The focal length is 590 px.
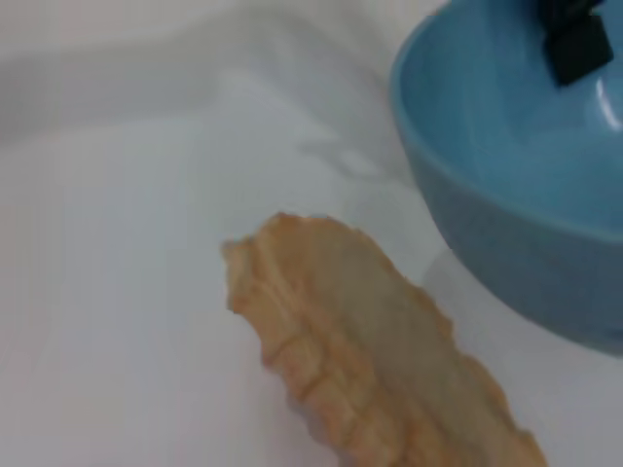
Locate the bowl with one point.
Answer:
(515, 184)

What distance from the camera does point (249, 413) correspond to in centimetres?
22.1

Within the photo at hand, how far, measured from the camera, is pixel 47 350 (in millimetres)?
224

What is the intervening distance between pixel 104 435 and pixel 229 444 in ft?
0.142

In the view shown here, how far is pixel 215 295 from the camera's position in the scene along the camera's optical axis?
250 millimetres

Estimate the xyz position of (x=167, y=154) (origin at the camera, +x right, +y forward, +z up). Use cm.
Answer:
(-7.5, 29.4, 4.0)

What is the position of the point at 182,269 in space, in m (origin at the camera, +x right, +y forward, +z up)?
(-0.059, 0.255, -0.015)

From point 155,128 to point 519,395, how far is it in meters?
0.213

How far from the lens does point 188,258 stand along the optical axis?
259 millimetres

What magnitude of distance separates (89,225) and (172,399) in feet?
0.295

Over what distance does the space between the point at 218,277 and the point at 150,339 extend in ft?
0.128

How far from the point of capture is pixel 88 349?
226 mm

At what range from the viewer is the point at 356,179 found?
0.307 m

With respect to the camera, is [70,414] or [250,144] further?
[250,144]

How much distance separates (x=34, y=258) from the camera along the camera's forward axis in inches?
9.70

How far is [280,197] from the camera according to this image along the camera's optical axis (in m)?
0.290

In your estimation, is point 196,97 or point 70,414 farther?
point 196,97

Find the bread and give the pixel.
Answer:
(360, 349)
